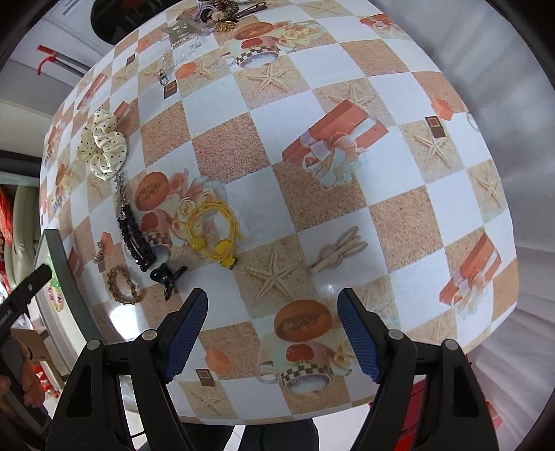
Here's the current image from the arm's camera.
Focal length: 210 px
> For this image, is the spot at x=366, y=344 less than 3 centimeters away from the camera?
No.
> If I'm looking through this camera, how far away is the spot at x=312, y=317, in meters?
In camera coordinates, the spot at x=312, y=317 has a depth of 0.184 meters.
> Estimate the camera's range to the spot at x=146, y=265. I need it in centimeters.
Along the camera's viewing axis, the spot at x=146, y=265 is 20.3 centimeters out.
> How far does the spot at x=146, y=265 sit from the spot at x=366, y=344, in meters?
The spot at x=366, y=344 and the spot at x=146, y=265 are 0.218 meters apart.
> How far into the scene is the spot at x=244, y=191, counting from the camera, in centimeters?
The spot at x=244, y=191 has a depth from the camera of 19.1 centimeters.
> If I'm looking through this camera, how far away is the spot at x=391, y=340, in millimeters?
In this image, the depth of the spot at x=391, y=340 is roughly 66 millimeters.
